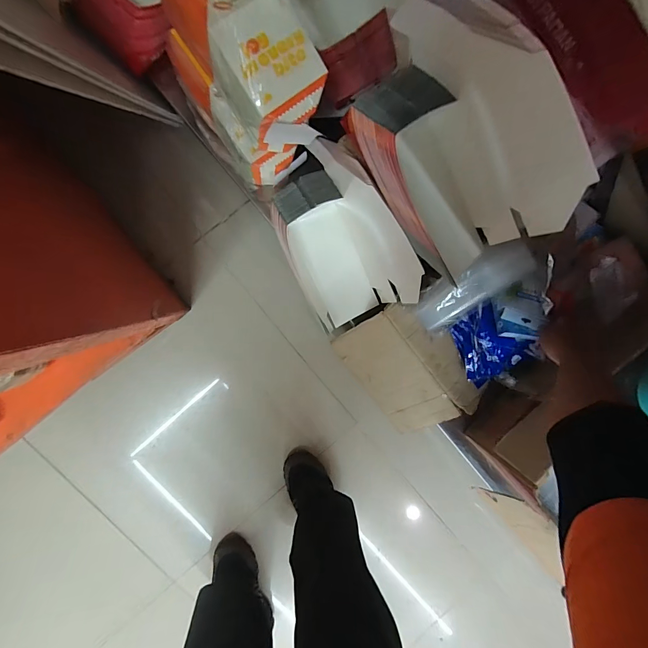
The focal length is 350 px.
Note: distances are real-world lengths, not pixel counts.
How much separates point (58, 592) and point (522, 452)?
1.390 metres

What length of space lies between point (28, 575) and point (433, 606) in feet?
3.921

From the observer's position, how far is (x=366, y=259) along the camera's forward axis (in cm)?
72.3

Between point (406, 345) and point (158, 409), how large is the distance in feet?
2.041

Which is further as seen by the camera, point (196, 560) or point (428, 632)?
point (428, 632)

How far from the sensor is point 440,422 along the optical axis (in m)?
0.800

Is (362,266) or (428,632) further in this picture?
(428,632)

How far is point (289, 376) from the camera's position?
0.891m

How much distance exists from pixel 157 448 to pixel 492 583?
95.7 cm

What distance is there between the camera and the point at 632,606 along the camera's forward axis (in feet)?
0.722

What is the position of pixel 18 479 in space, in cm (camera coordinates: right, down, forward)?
(-86.0, 43.9, 97.8)

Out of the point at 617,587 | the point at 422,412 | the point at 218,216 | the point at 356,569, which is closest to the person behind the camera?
the point at 617,587

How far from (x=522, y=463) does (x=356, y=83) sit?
2.350 ft

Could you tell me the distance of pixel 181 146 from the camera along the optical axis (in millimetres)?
817

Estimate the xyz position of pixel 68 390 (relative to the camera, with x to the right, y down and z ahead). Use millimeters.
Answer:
(-461, 120, 628)

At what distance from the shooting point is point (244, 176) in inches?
31.04

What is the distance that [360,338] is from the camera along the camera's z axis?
0.763 meters

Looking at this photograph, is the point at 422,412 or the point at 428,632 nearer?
the point at 422,412

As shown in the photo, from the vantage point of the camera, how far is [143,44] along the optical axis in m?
0.606

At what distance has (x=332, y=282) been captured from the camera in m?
0.723

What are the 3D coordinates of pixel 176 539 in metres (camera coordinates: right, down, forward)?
(-0.368, 0.538, 0.865)

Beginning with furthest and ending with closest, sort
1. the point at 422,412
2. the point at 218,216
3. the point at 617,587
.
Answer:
1. the point at 218,216
2. the point at 422,412
3. the point at 617,587

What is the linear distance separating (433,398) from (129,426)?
0.726 metres
